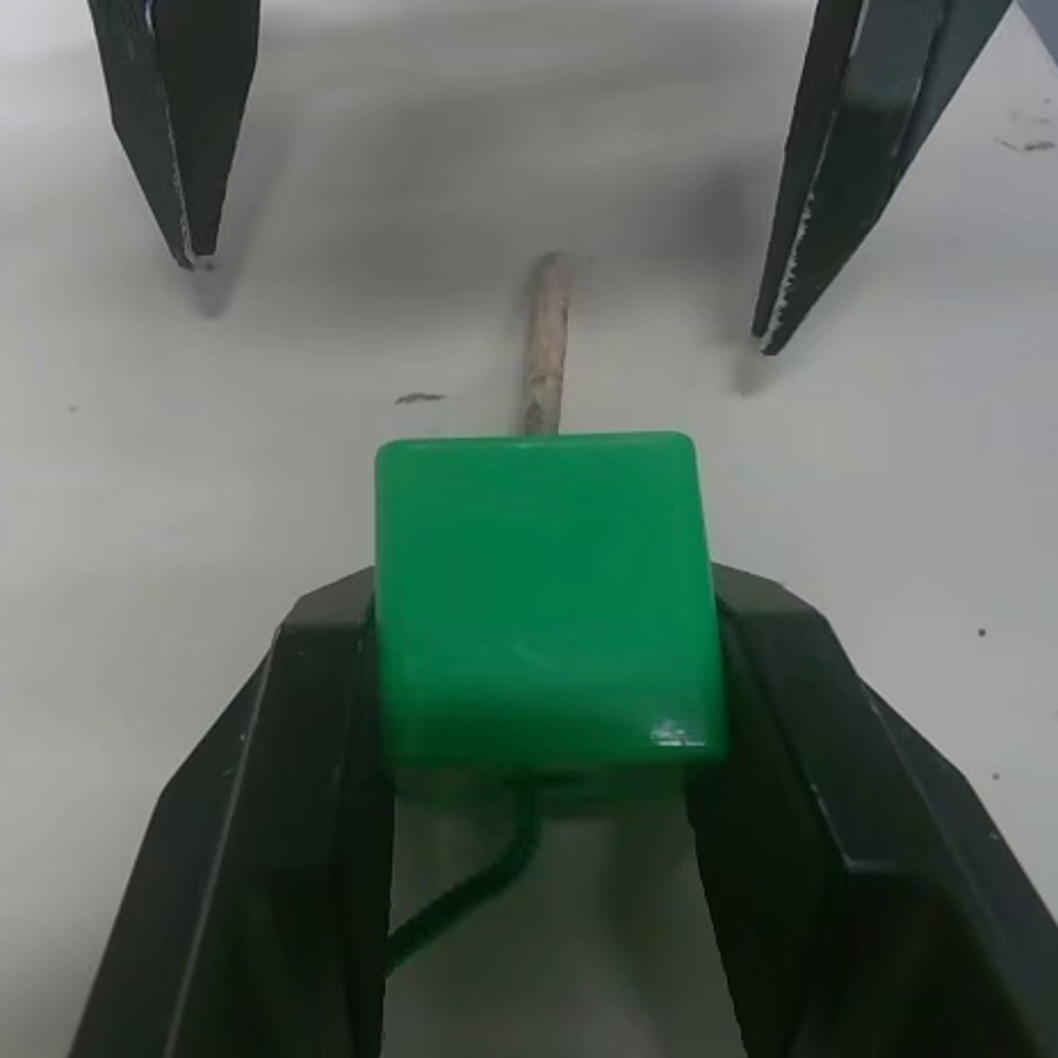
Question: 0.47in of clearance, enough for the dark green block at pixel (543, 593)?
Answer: No.

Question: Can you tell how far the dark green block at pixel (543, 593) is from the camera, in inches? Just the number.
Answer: 2.9

